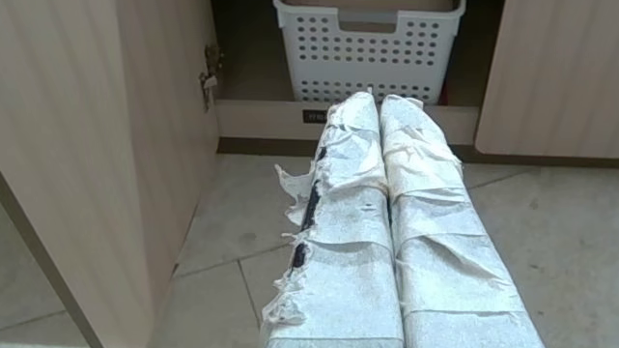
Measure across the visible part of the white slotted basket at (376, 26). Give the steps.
True size: about 25.2 cm
Edge pixels: (286, 48), (464, 6)
Size in pixels = sqrt((464 - 286)^2 + (48 - 6)^2) = 183 px
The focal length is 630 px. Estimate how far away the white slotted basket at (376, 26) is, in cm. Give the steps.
Depth = focal length * true size / size in pixels = 630 * 25.2 / 183 = 86.8 cm
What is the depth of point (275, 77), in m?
1.01
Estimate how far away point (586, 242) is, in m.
0.90
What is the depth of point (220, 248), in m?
0.90
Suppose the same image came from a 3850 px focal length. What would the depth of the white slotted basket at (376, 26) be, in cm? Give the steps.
Depth = focal length * true size / size in pixels = 3850 * 25.2 / 183 = 530.2 cm
